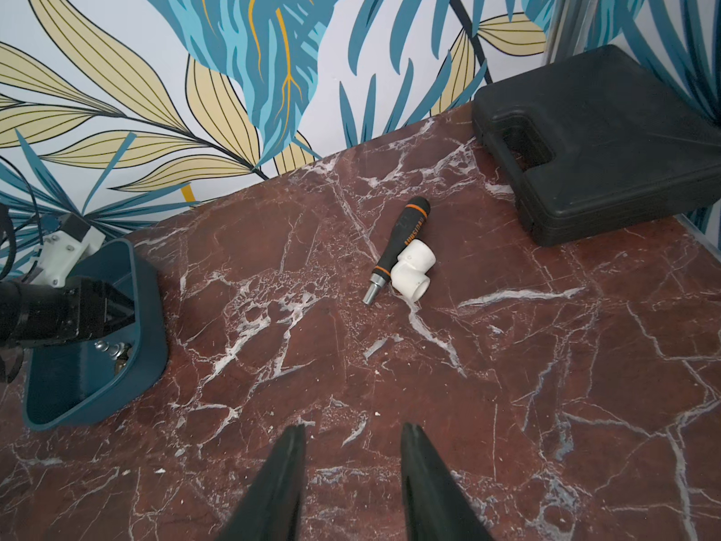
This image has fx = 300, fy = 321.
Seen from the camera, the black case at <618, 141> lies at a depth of 34 centimetres.
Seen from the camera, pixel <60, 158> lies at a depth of 47 centimetres.
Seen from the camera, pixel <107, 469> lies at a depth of 37 centimetres.
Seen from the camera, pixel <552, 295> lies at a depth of 34 centimetres.
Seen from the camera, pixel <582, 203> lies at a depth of 31 centimetres.
